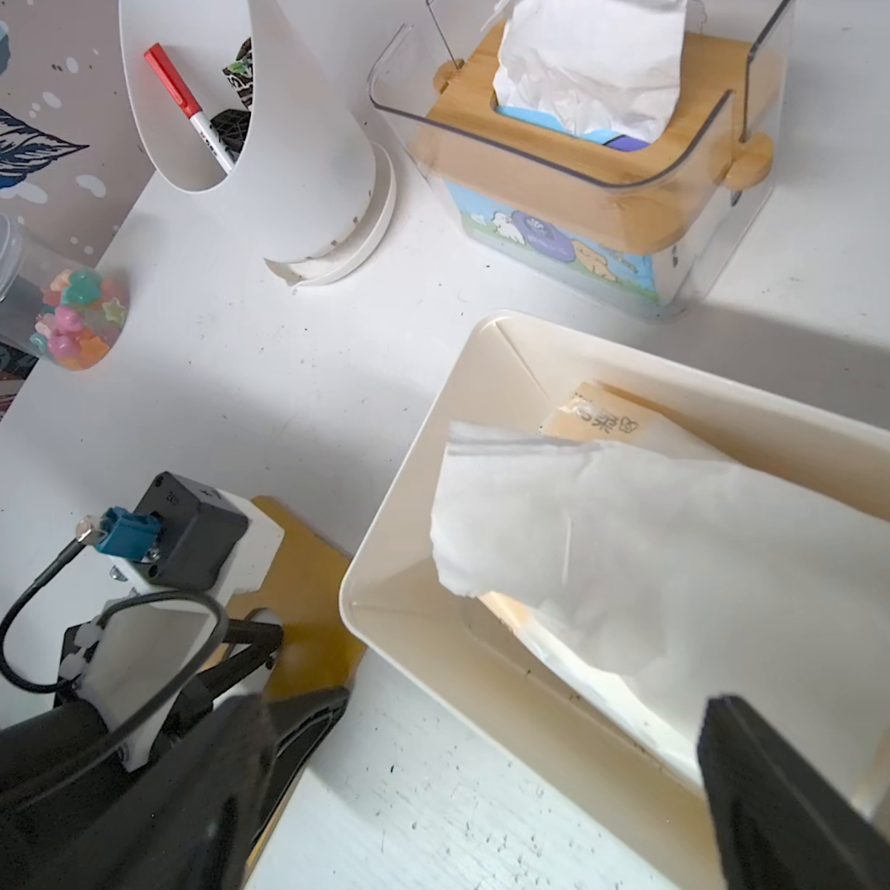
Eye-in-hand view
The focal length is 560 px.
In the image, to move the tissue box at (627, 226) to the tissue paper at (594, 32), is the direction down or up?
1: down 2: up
2

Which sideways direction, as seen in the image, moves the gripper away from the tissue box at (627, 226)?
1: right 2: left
2

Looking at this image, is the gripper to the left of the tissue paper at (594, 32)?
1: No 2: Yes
2

